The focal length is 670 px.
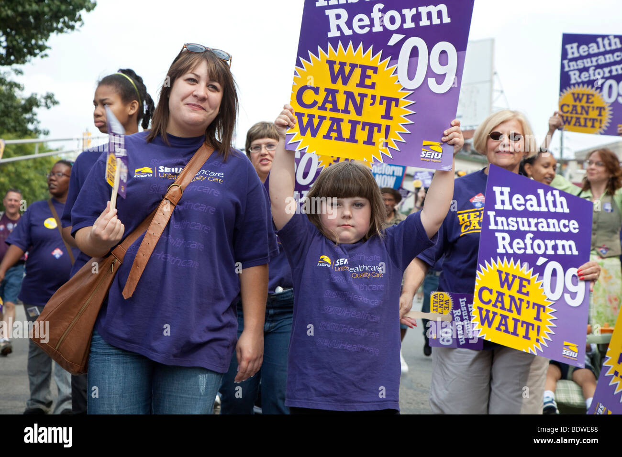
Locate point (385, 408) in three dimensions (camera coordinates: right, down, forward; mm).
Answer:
(323, 780, 2904)

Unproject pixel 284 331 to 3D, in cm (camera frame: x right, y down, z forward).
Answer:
(-16, 62, 400)

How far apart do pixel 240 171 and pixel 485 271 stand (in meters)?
1.67

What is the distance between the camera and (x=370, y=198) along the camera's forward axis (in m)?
3.20

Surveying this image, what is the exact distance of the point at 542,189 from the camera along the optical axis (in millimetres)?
3953

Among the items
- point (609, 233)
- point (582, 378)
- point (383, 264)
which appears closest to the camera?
point (383, 264)

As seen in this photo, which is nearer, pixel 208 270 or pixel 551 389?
pixel 208 270

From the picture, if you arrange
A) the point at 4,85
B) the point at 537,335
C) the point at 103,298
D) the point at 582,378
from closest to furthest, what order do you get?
the point at 103,298, the point at 537,335, the point at 582,378, the point at 4,85

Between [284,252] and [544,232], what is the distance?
157cm

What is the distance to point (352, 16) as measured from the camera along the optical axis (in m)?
3.24

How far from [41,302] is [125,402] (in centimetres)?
394

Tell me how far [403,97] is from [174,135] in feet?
3.62

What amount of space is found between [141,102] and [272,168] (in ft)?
4.37

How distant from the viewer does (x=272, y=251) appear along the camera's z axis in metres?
3.38

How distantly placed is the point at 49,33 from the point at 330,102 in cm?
1471

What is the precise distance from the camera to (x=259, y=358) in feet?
9.46

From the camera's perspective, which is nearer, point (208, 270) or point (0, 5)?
point (208, 270)

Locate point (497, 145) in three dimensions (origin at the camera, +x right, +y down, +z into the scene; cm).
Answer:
(116, -52, 416)

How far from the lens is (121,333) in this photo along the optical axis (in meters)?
2.55

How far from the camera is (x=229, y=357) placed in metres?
2.74

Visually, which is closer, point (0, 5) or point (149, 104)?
point (149, 104)

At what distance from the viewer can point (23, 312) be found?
1516 cm

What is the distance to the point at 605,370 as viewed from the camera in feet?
11.5
